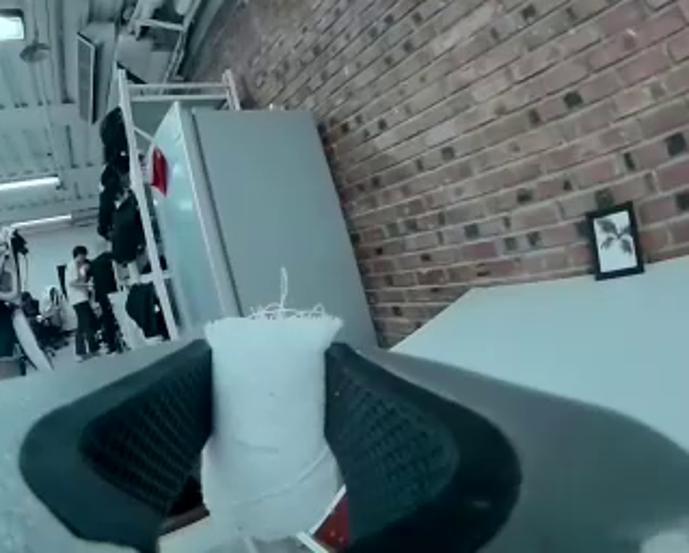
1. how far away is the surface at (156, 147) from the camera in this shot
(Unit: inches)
36.6 in
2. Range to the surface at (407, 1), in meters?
0.763 m
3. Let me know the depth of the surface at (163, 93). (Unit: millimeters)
1247 mm
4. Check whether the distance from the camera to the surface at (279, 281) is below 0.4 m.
No
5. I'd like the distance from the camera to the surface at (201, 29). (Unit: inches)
63.7 in
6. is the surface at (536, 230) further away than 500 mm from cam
Yes
